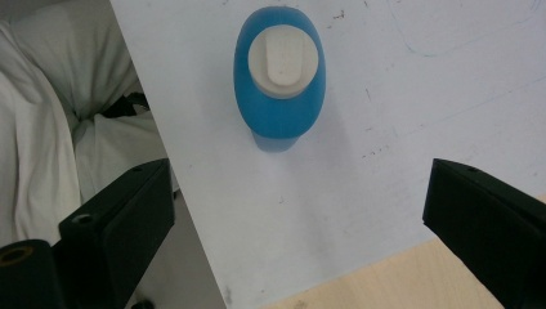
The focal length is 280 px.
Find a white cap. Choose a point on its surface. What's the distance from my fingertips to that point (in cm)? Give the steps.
Where the fingertips would meet: pixel (294, 170), depth ≈ 11.2 cm
White cap: pixel (283, 53), depth ≈ 12.1 cm
Forward = object depth - fingertip depth = 12.1 - 11.2 = 0.9 cm
Right of the fingertips ≈ -0.4 cm
Down from the fingertips ≈ -5.0 cm
Distance = √(forward² + right² + down²) = √(0.9² + (-0.4)² + (-5.0)²) = 5.1 cm
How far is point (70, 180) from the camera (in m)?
0.404
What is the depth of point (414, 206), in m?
0.321
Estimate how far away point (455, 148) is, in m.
0.324
